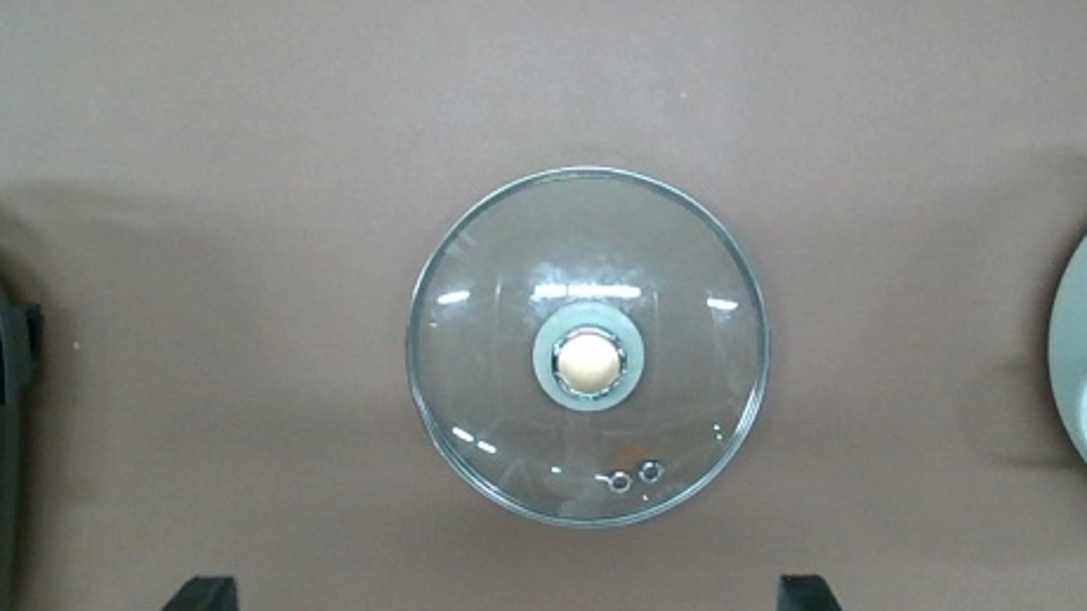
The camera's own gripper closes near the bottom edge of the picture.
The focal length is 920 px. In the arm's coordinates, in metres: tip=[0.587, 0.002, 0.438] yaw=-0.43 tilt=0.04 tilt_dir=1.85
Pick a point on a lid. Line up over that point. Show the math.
Lid: pixel (590, 340)
Spot straight below the gripper: (571, 309)
Error right in the image ≈ 0.012 m
Error up in the image ≈ -0.017 m
Image right, in the arm's axes = (cos(yaw), sin(yaw)) = (cos(-0.43), sin(-0.43)) = (0.909, -0.417)
Image up, in the arm's axes = (-sin(yaw), cos(yaw)) = (0.417, 0.909)
Move = error right × image right + error up × image up = 0.012 × (0.909, -0.417) + (-0.017) × (0.417, 0.909) = (0.004, -0.020) m
Goal = tip + move = (0.587, 0.002) + (0.004, -0.020) = (0.591, -0.018) m
Distance to move = √(0.004² + (-0.020)²) = 0.02040 m
Lined up before the move (within 0.02 m)? 0.02040 ≥ 0.02, so no
